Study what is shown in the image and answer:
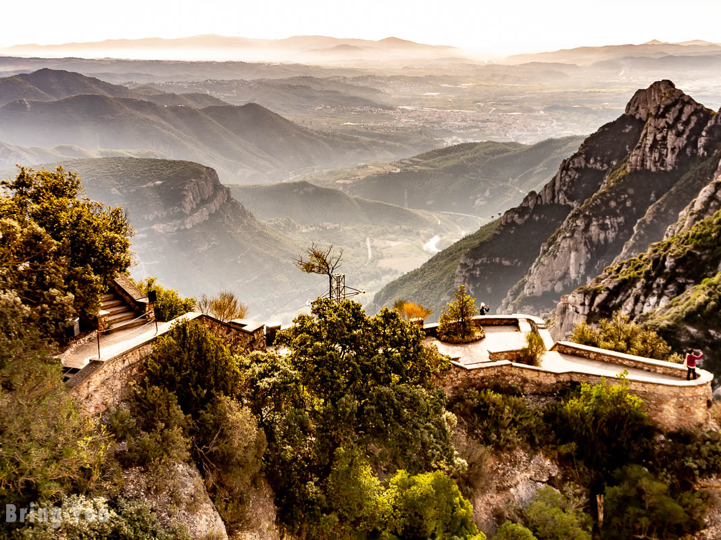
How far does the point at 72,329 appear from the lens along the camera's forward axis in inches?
715

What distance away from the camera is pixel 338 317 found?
1864cm

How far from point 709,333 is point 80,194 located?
2312 inches

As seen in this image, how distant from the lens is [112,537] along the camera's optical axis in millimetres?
12520

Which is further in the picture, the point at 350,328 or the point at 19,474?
the point at 350,328

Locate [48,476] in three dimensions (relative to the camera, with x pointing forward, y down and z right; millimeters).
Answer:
(12116, 4705, -7063)

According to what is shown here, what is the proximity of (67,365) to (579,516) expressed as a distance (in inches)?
733

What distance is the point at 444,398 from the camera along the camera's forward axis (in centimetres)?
1923

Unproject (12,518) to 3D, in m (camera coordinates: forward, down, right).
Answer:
(11.50, 5.34, -7.48)

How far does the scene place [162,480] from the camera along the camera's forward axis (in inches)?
565

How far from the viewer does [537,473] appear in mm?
20880

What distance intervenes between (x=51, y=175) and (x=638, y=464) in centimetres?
2577

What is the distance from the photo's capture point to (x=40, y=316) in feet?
50.0

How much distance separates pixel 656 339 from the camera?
27.6 m

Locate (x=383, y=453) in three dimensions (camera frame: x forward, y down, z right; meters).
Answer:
(17.83, 6.29, 0.79)

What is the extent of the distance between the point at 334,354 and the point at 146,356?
6253 millimetres

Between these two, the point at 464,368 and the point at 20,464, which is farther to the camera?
the point at 464,368

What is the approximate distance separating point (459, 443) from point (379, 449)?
333cm

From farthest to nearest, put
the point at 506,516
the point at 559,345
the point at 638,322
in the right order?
the point at 638,322, the point at 559,345, the point at 506,516

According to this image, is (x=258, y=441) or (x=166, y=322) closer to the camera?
(x=258, y=441)

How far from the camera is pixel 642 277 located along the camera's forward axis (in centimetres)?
7320

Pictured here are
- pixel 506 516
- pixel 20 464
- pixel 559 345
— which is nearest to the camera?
pixel 20 464

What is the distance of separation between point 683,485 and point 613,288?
61187 mm
